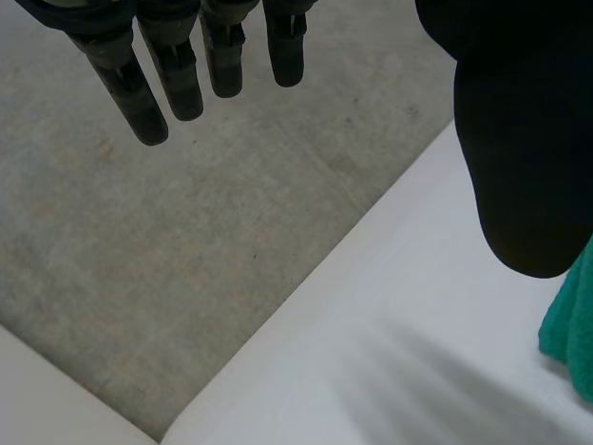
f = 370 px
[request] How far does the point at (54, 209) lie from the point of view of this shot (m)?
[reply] It's 0.610 metres away.
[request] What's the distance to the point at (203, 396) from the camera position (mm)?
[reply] Roughly 645 millimetres.
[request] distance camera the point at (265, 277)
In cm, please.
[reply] About 69.3 centimetres.
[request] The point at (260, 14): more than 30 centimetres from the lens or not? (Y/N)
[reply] Y
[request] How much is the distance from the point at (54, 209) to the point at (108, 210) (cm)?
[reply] Best guess: 8.3 centimetres.
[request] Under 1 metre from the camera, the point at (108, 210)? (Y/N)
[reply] Y
